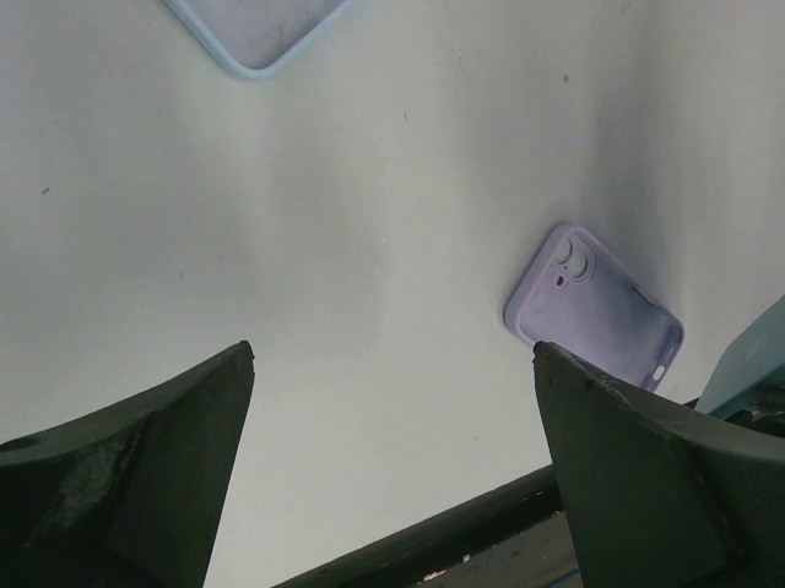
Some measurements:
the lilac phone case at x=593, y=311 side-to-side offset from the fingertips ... 5.2 inches to the right
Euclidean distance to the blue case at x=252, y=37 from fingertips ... 5.6 inches
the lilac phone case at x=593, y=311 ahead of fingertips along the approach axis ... 4.4 inches
